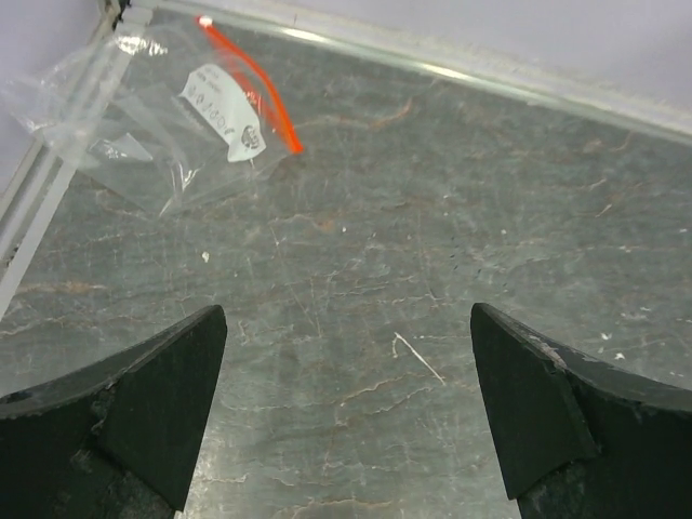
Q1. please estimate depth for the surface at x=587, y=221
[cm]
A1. 52.6 centimeters

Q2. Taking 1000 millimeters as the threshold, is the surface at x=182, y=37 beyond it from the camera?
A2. No

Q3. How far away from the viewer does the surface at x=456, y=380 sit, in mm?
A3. 411 millimeters

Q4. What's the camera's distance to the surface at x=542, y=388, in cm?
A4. 9.3 centimeters

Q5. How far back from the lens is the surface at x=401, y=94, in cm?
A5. 55.2 centimeters

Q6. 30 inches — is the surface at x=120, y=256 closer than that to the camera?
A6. Yes

